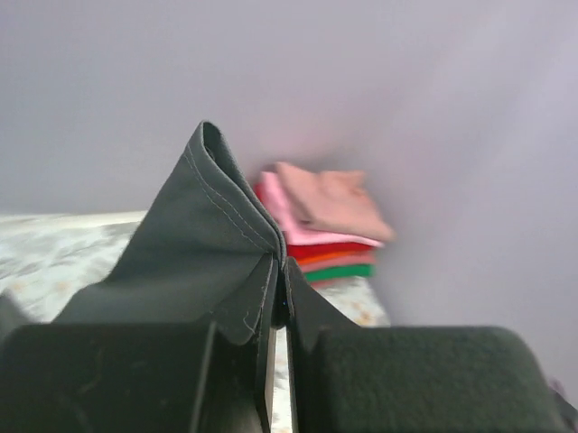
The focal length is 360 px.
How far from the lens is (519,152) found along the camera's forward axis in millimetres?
699

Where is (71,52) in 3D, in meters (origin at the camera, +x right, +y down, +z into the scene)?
(-0.251, -0.200, 0.418)

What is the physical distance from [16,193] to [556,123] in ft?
3.10

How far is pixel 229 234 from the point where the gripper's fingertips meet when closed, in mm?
26

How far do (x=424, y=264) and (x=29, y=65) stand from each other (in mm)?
840

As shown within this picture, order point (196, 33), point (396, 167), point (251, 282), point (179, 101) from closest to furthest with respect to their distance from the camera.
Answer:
1. point (251, 282)
2. point (196, 33)
3. point (179, 101)
4. point (396, 167)

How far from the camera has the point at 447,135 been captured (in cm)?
79.8

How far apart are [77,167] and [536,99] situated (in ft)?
2.74

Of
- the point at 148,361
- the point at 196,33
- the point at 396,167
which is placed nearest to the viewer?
the point at 148,361

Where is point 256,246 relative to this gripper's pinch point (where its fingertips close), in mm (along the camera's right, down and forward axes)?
(-9, -7, 1)

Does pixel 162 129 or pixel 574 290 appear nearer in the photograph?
pixel 162 129

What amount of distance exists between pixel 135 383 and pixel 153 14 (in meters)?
0.50

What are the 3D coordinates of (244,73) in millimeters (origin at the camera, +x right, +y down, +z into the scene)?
(-60, -233, 563)

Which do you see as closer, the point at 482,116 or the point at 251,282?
the point at 251,282

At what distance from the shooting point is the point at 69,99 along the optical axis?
1.527ft

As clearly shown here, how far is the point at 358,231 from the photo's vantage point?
2.484 ft

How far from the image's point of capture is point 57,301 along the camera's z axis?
0.54m

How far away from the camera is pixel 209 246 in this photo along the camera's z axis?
0.544 ft

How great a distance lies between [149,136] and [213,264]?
48.0 centimetres

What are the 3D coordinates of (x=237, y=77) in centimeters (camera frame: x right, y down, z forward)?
(-7.1, -22.8, 56.3)

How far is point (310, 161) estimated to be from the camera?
0.88 meters

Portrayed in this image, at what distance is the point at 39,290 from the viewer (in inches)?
21.02

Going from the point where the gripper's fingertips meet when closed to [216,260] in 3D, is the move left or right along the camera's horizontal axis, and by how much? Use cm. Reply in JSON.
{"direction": "left", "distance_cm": 2.9}

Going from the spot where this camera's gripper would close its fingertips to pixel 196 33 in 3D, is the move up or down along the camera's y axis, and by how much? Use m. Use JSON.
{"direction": "up", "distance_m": 0.268}

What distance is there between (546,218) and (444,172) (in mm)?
219

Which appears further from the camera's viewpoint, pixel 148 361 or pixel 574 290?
pixel 574 290

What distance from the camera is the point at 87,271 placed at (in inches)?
23.16
